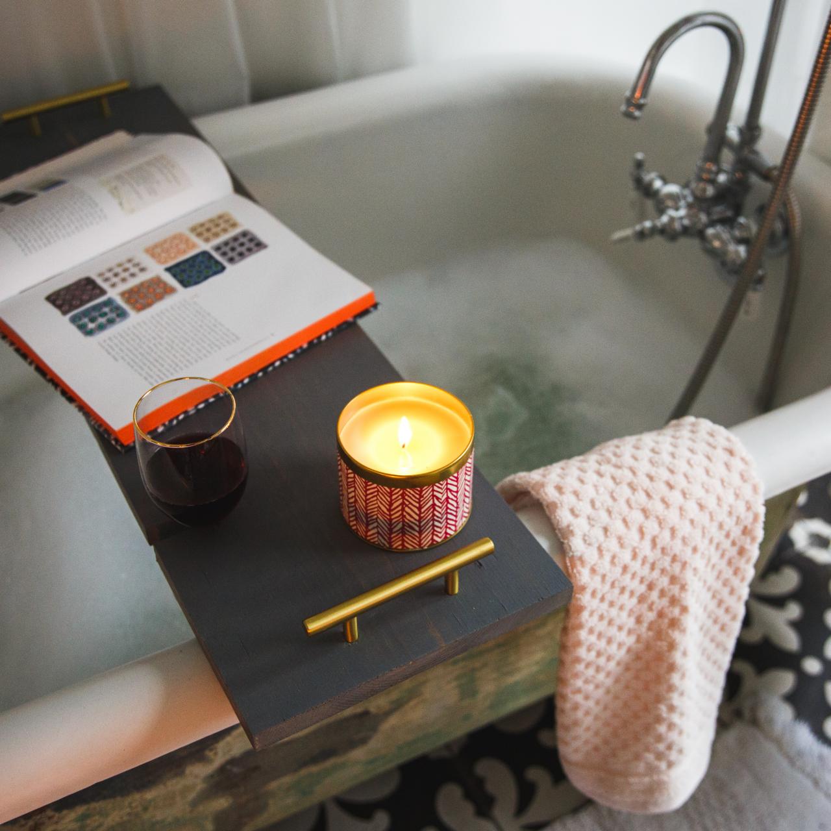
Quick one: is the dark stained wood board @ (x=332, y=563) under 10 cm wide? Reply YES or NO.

NO

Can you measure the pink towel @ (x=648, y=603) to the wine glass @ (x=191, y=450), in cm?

42.4

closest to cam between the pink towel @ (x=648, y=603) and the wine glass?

wine glass

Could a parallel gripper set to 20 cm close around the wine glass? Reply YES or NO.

YES

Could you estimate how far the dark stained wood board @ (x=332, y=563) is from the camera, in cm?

106.4

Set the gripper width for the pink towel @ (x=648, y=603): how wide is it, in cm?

14.6

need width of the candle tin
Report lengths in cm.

9.9

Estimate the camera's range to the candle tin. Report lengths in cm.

101.9

